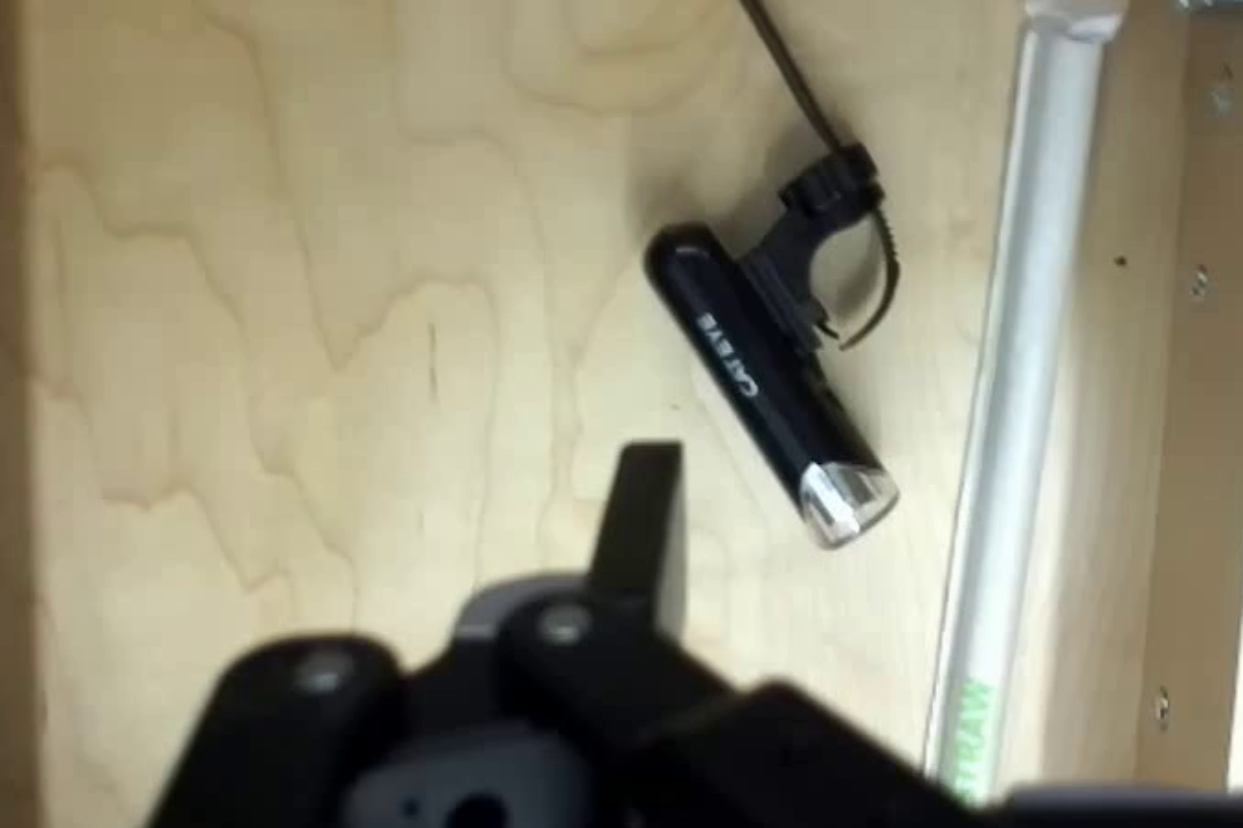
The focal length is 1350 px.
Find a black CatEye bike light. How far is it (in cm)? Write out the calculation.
Pixel: (742, 303)
Endpoints: (678, 323), (882, 192)
Apparent span = sqrt((882 - 678)^2 + (323 - 192)^2) = 242 px
True span: about 5.9 cm
Distance = focal length * true span / apparent span = 1350 * 5.9 / 242 = 32.9 cm
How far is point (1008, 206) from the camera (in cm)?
33.5
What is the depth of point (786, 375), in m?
0.315
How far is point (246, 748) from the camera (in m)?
0.099
